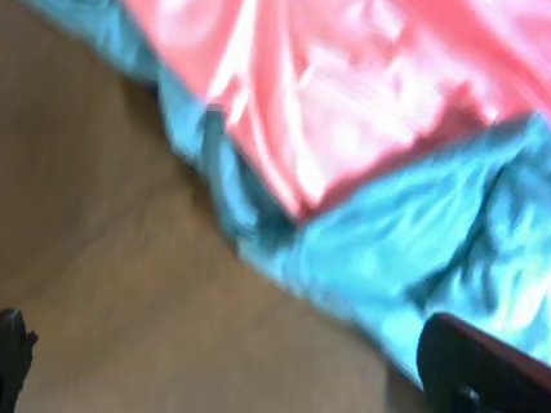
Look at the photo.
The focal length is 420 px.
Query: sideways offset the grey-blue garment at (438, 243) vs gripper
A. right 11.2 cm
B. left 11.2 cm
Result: A.
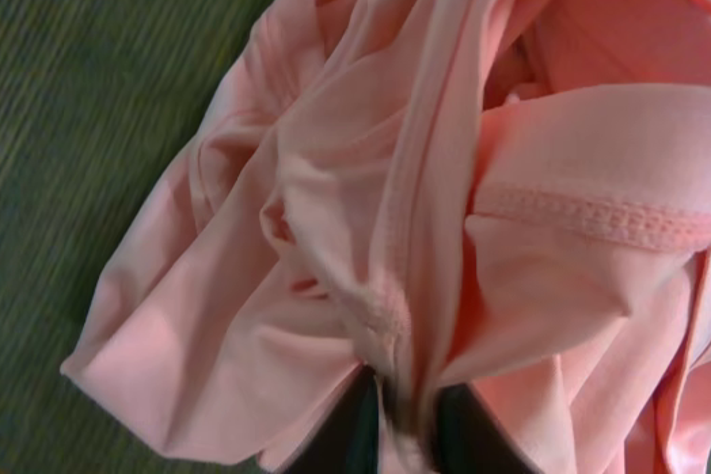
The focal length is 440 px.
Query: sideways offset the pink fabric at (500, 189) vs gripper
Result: right 1.5 cm
